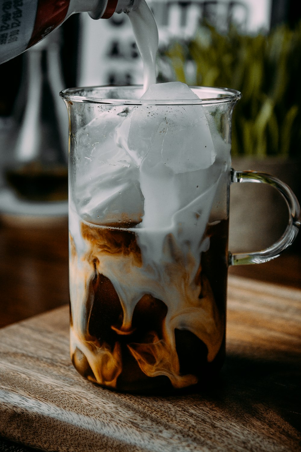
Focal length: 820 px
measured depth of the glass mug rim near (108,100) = 37 centimeters
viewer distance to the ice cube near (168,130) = 36 centimeters
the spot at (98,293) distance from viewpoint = 39 centimeters
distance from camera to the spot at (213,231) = 39 centimeters
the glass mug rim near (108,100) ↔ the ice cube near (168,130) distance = 3 centimeters
